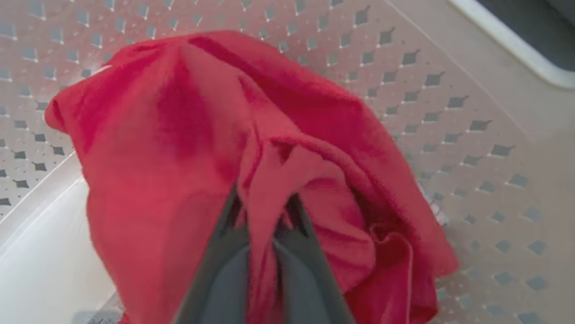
Give me the range from the camera to pixel (491, 300). (Unit: cm)
It's about 16.4 cm away.
Judge whether pixel (469, 66) lies more than 30 cm away from the camera.
no
What's the z-distance of pixel (26, 24) from the camera? (Unit: cm)
The depth is 11.7 cm.
Depth reading at pixel (506, 231)? (Unit: cm)
About 16.3 cm.
Depth estimate for pixel (287, 38), please. (Unit: cm)
17.7 cm, roughly.
